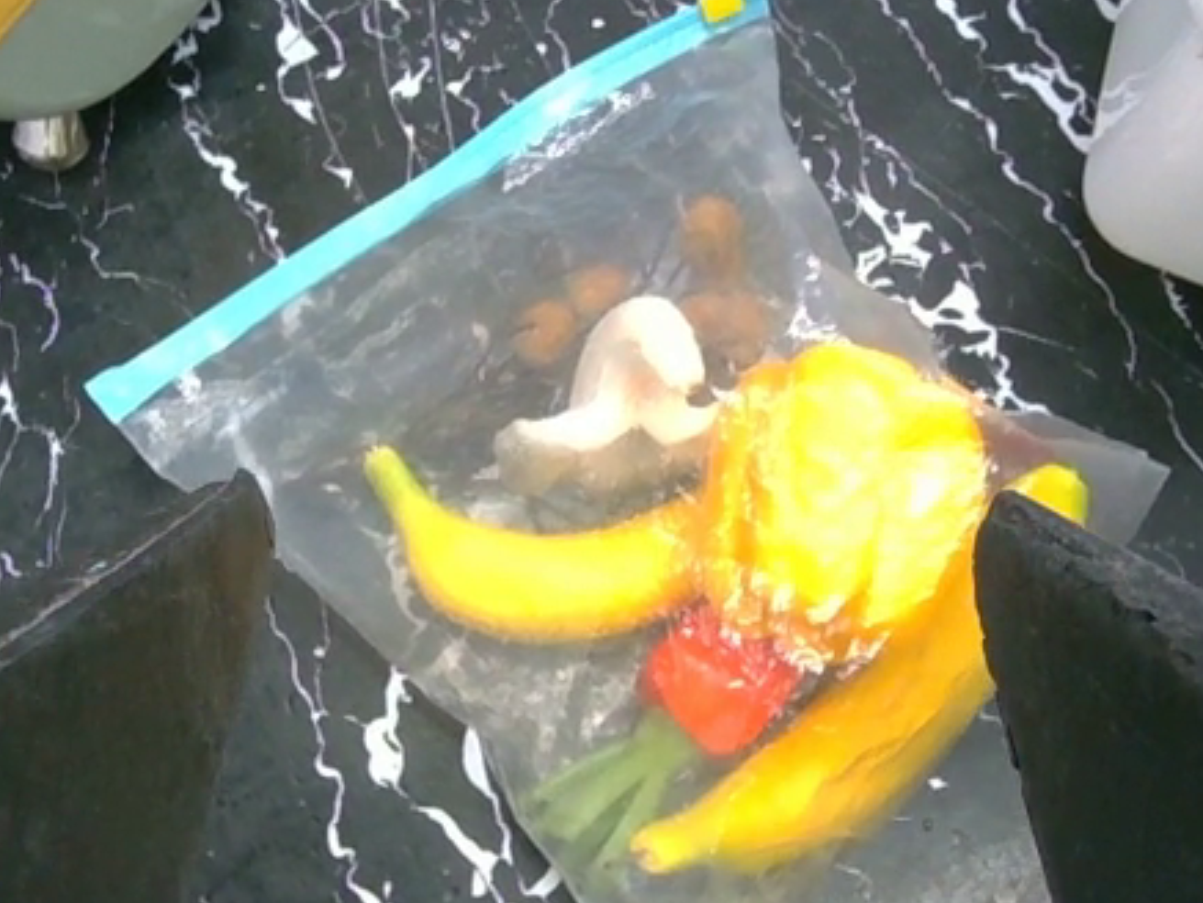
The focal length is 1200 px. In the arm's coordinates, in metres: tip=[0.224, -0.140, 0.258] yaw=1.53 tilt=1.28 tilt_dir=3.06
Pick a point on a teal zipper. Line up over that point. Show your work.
Teal zipper: pixel (381, 216)
Where the gripper would land: (527, 723)
Offset right in the image ≈ -0.055 m
Offset up in the image ≈ 0.156 m
Image right, in the arm's axes = (cos(yaw), sin(yaw)) = (cos(1.53), sin(1.53)) = (0.041, 0.999)
Image up, in the arm's axes = (-sin(yaw), cos(yaw)) = (-0.999, 0.041)
Move = offset right × image right + offset up × image up = -0.055 × (0.041, 0.999) + 0.156 × (-0.999, 0.041) = (-0.158, -0.049) m
New position = tip + move = (0.224, -0.140) + (-0.158, -0.049) = (0.066, -0.189) m
Distance to move = √((-0.158)² + (-0.049)²) = 0.165 m
Lined up before the move (within 0.02 m)? 0.165 ≥ 0.02, so no
